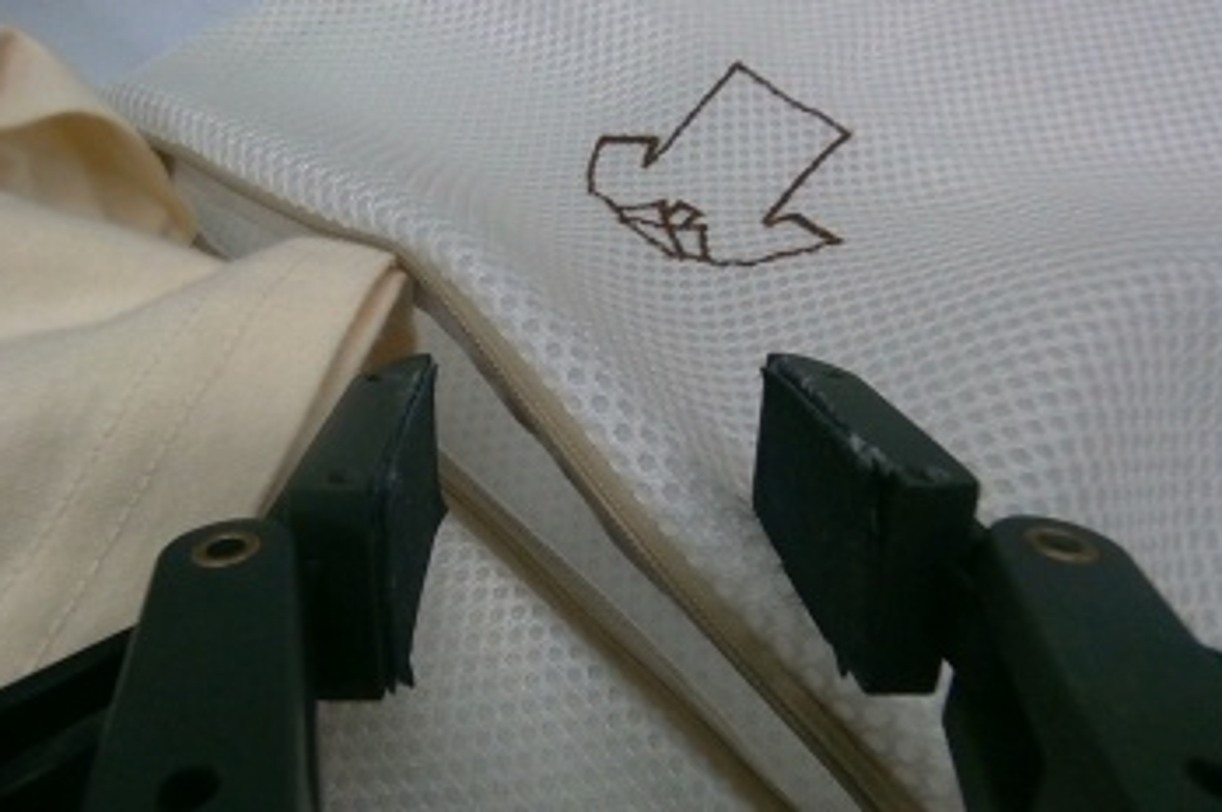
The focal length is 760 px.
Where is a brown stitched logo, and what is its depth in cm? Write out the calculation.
Position in the image: (751, 138)
Opposite edges: (594, 151), (810, 172)
Size in the image = √((810 − 594)² + (172 − 151)²) = 217 px
Physical size ≈ 5.3 cm
Depth = focal length × physical size ÷ size in the image = 760 × 5.3 ÷ 217 = 18.6 cm
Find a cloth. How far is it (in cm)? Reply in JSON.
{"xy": [78, 379], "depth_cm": 11.4}
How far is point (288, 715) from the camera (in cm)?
5.2
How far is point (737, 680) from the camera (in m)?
0.100
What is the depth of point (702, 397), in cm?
14.2
